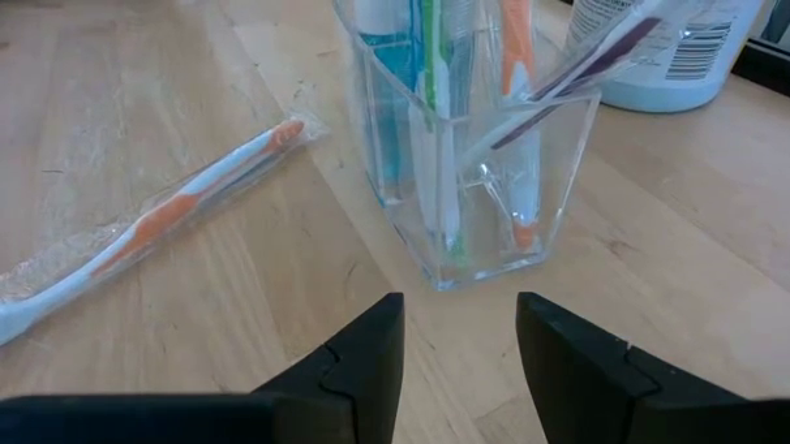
Depth-wise, along the approach, the orange-handled toothbrush at column 164, row 222 lies in front of the fingers by 9 cm.
The sideways correction needed to align the end effector with the orange-handled toothbrush at column 164, row 222 is 13 cm left.
